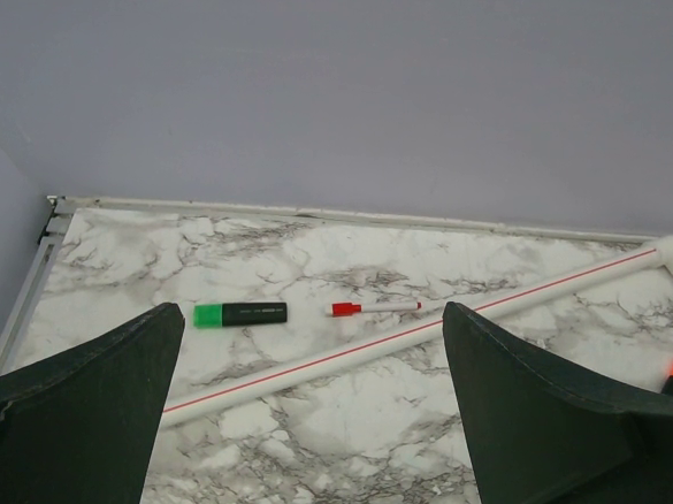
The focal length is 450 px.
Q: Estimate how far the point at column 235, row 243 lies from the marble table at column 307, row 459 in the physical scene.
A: They're about 0.270 m apart.
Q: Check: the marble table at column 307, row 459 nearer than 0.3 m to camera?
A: no
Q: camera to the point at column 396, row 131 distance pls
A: It's 0.481 m away.
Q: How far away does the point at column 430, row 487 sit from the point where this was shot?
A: Roughly 0.439 m.
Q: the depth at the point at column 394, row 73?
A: That's 0.421 m.
